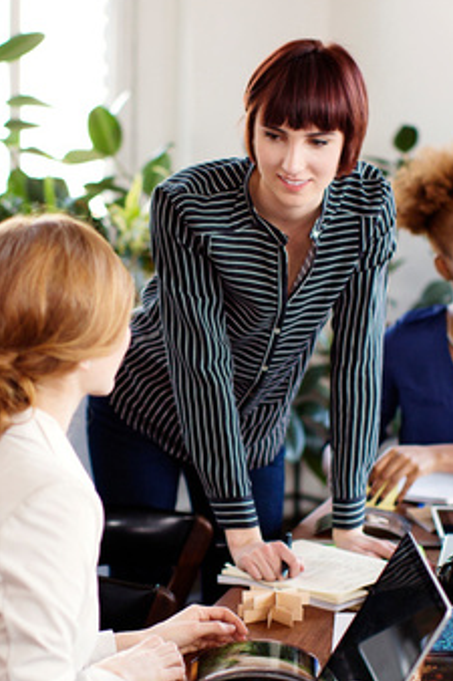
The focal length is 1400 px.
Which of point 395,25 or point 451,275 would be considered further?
point 395,25

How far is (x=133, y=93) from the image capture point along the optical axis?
14.1 feet

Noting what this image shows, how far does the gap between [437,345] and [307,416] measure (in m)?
1.29

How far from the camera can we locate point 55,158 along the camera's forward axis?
3.74 metres

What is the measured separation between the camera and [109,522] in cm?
239

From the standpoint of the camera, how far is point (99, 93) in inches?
169

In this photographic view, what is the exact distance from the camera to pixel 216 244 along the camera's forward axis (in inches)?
87.8

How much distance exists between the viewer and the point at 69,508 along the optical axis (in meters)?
1.44

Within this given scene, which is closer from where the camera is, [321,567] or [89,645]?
[89,645]

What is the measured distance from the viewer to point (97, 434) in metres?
2.62

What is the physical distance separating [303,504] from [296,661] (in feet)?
8.93

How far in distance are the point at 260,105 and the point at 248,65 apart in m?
2.20

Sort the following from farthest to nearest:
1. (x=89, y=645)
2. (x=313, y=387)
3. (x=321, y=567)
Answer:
1. (x=313, y=387)
2. (x=321, y=567)
3. (x=89, y=645)

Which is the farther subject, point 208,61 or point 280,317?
point 208,61

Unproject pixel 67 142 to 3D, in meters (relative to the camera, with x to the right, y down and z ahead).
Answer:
(-0.48, -0.60, 4.21)

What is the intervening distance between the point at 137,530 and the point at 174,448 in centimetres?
21

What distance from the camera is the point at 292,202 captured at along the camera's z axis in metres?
2.17

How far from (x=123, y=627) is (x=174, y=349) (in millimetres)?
453

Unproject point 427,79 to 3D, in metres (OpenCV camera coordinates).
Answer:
(0.59, -0.76, 4.13)

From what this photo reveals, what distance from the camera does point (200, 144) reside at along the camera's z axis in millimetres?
4270

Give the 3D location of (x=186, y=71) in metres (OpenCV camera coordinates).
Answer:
(-0.12, -0.82, 4.25)

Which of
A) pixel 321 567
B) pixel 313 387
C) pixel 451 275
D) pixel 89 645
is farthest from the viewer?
pixel 313 387

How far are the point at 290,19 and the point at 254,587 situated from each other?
270 cm
